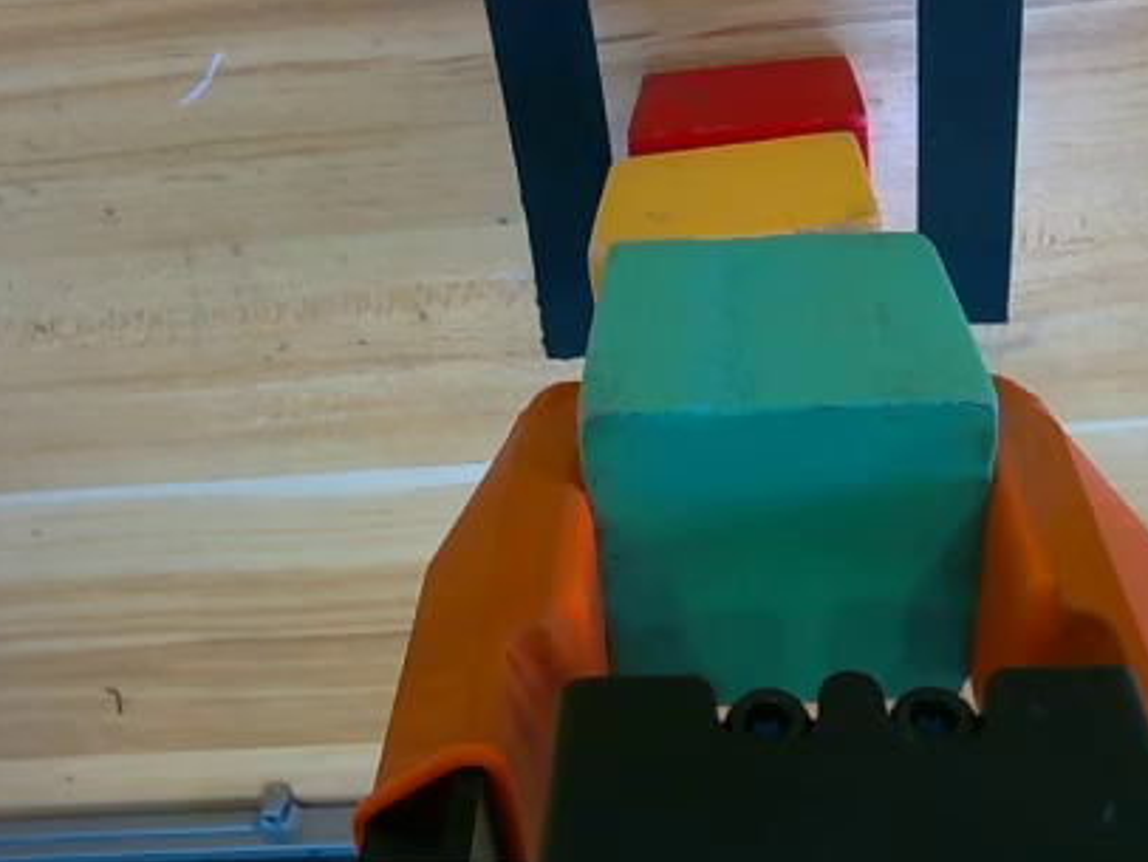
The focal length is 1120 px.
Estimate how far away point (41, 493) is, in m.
0.271
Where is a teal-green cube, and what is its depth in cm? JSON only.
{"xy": [787, 419], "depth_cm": 10.8}
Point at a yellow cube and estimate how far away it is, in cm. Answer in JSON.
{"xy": [795, 185], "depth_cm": 16.5}
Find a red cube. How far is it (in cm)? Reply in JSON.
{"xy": [730, 105], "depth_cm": 19.5}
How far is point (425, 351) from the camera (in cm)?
24.9
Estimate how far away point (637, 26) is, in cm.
21.4
